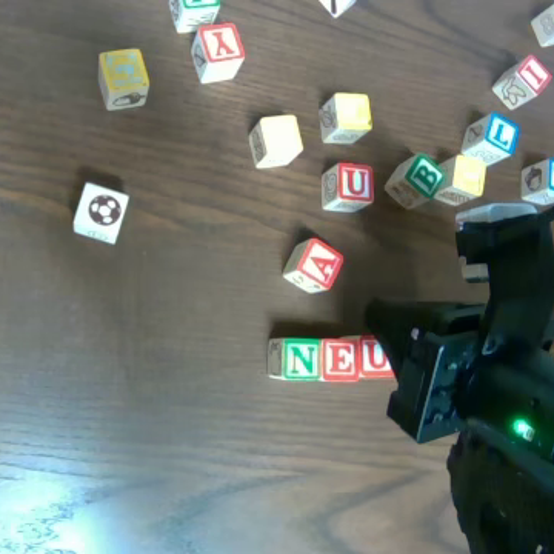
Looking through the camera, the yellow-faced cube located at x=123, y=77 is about 35.5 centimetres away.
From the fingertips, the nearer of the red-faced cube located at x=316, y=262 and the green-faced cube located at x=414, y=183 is the red-faced cube.
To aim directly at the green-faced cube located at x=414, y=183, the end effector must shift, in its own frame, down.
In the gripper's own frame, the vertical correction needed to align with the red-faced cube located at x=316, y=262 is 8.1 centimetres down.
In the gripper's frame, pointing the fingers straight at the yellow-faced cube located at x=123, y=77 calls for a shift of 6.3 centimetres left and 4.4 centimetres up.
